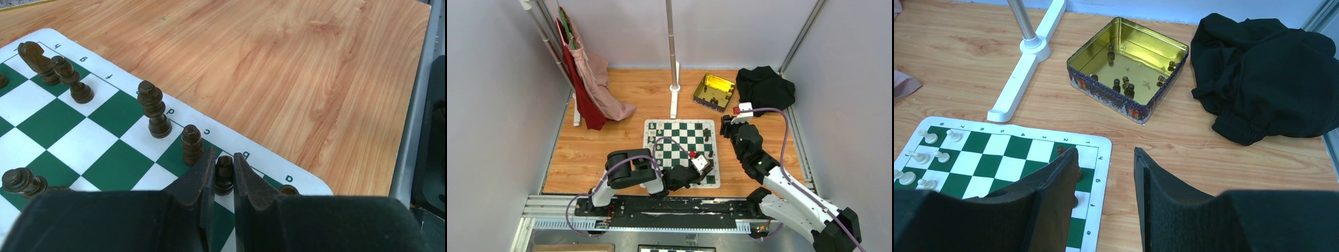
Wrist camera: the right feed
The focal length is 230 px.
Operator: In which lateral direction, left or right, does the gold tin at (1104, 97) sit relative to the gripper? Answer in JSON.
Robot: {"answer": "left"}
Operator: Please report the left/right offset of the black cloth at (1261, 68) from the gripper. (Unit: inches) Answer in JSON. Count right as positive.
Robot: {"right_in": 8.7}
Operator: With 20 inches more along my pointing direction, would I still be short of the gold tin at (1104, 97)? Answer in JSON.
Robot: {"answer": false}
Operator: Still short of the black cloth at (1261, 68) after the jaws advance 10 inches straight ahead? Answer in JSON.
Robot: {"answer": false}
